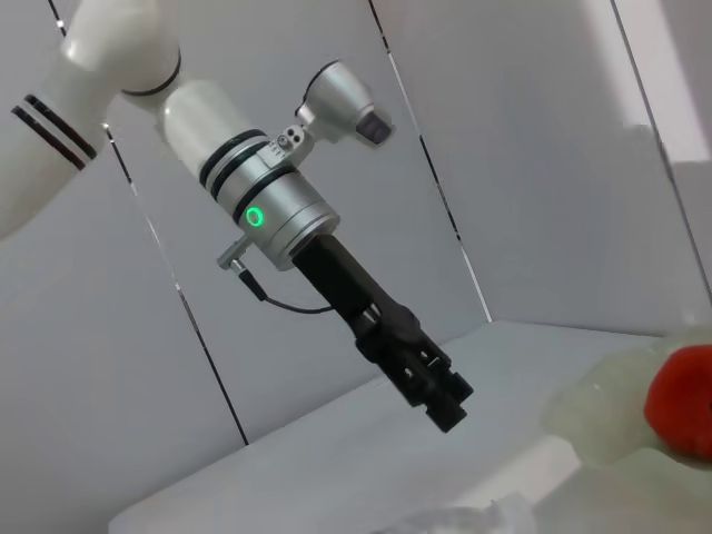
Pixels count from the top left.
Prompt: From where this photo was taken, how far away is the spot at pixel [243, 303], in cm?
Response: 93.1 cm

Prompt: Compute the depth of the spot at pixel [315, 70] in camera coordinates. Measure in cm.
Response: 93.8 cm

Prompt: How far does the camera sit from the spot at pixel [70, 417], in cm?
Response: 86.0 cm

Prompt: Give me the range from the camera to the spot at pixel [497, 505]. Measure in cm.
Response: 44.5 cm

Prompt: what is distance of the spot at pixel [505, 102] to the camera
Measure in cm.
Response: 80.7 cm

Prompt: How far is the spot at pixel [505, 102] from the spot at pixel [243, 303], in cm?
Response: 43.4 cm

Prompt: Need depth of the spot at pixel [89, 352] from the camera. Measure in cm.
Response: 86.5 cm

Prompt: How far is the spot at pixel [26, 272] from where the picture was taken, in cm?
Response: 83.9 cm

